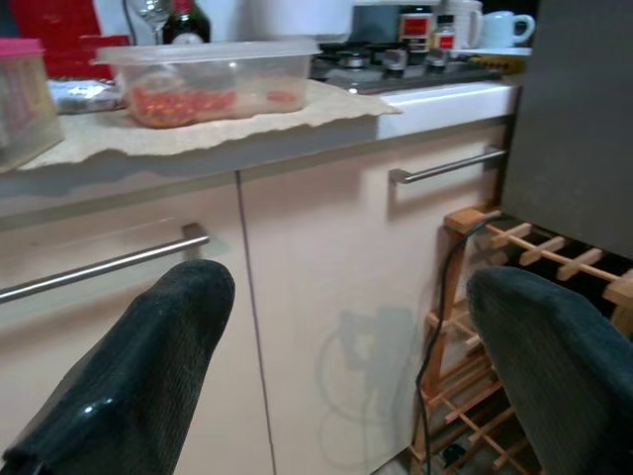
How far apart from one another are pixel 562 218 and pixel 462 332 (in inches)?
10.04

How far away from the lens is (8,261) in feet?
0.972

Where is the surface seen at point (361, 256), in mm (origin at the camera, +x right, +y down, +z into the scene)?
(51, 18, 519)

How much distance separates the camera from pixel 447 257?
59.4 cm

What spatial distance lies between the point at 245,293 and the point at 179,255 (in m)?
0.095

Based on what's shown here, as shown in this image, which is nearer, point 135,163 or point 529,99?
point 135,163

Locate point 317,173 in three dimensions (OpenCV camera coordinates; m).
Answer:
(-0.004, -0.073, 0.425)

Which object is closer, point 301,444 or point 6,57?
point 6,57

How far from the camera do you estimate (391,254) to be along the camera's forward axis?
550 millimetres

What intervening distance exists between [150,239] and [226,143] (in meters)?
0.110

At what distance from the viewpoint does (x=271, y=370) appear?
1.696ft

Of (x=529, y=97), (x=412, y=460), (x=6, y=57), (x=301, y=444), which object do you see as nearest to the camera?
(x=6, y=57)

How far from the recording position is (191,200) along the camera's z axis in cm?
35.7

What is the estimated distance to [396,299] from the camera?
0.600 metres

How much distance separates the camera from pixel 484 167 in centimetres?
57.9

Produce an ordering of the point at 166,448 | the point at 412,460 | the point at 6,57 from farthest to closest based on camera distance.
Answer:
the point at 412,460
the point at 6,57
the point at 166,448

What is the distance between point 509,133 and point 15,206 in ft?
1.907

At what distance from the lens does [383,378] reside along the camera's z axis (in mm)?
680

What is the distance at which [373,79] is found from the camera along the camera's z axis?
48.7cm

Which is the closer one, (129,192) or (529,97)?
(129,192)

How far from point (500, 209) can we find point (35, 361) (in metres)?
0.578

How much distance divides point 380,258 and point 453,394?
37.3 centimetres

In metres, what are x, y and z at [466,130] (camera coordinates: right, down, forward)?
(0.189, -0.148, 0.524)
